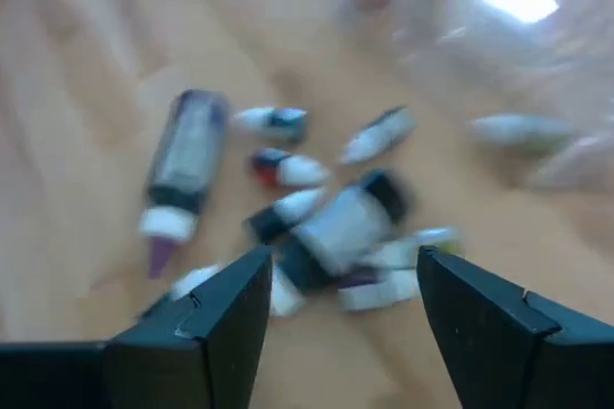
- Right or left — which way should the gripper go to back away from the white cap near (168, 222)? Format: JSON
- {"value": "right"}
- Going sideways, which direction moves the gripper away from the purple-labelled bottle: right or left? Format: JSON
- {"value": "right"}
- To reach the purple-labelled bottle, which vertical direction in the picture must the white cap near (168, 222) travel? Format: JSON
- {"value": "up"}
